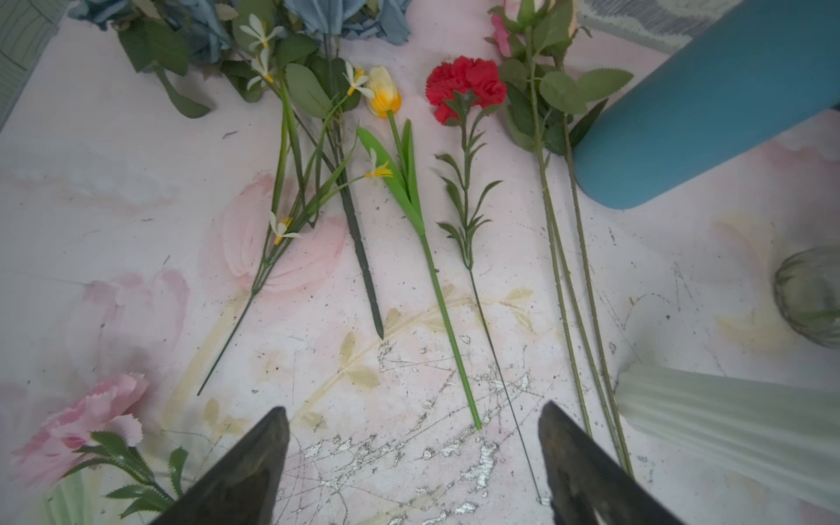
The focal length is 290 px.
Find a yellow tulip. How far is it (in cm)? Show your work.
Pixel: (386, 101)
Opposite edges: (370, 71), (389, 110)
Apparent span = √((389 − 370)² + (110 − 71)²) = 43 px
Physical span ≈ 3.9 cm
Distance = focal length × physical span / apparent span = 290 × 3.9 / 43 = 26.3 cm
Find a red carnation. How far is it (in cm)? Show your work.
Pixel: (474, 73)
Opposite edges: (428, 98), (498, 73)
Apparent span = √((498 − 428)² + (98 − 73)²) = 74 px
Physical span ≈ 6.8 cm
Distance = focal length × physical span / apparent span = 290 × 6.8 / 74 = 26.6 cm
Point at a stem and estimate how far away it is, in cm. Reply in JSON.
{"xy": [433, 272], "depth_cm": 27.8}
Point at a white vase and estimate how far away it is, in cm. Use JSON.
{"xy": [727, 421], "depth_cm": 20.6}
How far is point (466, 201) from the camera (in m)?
0.282
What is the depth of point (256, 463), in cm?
7.7
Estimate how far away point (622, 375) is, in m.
0.285
